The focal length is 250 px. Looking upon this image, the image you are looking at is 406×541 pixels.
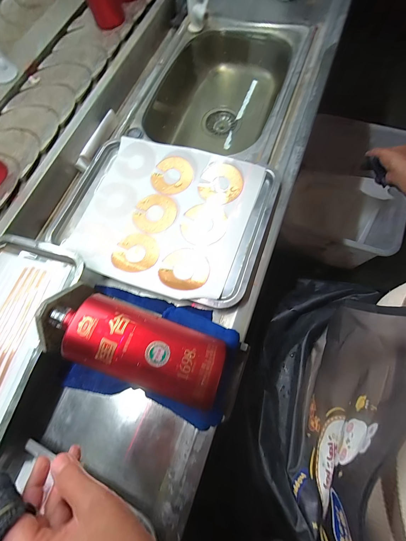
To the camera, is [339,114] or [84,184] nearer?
[84,184]

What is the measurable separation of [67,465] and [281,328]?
13.94 inches

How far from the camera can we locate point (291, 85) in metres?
0.550

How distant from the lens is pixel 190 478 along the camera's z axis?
32.3 cm

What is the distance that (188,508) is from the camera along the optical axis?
0.312 m

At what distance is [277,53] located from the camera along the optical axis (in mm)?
633

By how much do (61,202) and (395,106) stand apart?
1318 millimetres

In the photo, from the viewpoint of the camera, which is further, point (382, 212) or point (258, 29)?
point (382, 212)

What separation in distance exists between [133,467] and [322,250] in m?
0.966

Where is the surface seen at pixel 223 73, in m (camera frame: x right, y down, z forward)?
(0.056, -0.539, 0.686)

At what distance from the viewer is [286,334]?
0.446 m

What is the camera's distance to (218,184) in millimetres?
477

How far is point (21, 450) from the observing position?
34.5 centimetres

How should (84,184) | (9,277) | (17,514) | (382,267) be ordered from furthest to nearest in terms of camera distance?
(382,267) > (84,184) > (9,277) > (17,514)

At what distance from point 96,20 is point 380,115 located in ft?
3.668

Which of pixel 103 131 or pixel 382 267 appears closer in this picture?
pixel 103 131

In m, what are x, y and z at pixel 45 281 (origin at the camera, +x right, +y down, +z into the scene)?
(-0.252, 0.018, 0.401)

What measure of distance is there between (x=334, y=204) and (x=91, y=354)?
1293 mm

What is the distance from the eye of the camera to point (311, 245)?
1.015 metres

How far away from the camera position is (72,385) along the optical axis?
38.3 cm

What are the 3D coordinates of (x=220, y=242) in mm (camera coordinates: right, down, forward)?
(31, -51, 450)

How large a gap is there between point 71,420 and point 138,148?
50.2 centimetres

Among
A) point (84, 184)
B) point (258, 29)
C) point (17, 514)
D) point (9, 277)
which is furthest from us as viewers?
point (258, 29)
